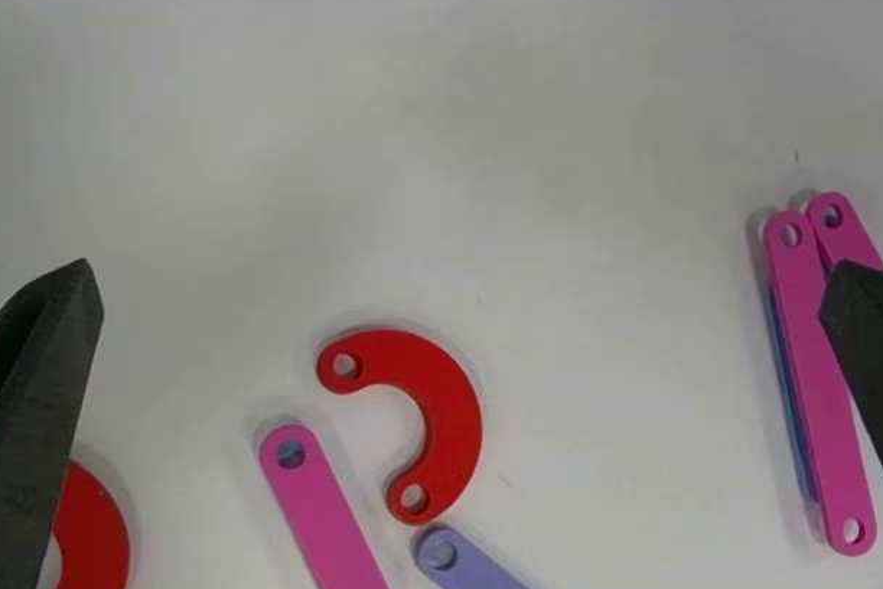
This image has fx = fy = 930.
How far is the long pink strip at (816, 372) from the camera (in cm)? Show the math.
Real size ~ 13.1 cm
Opposite edges: (784, 211), (854, 555)
Apparent size = sqrt((854 - 784)**2 + (555 - 211)**2) = 351 px
Distance = focal length * real size / apparent size = 930 * 13.1 / 351 = 34.7 cm
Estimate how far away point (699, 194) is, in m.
0.352
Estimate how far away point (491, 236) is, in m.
0.334
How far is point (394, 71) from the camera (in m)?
0.332
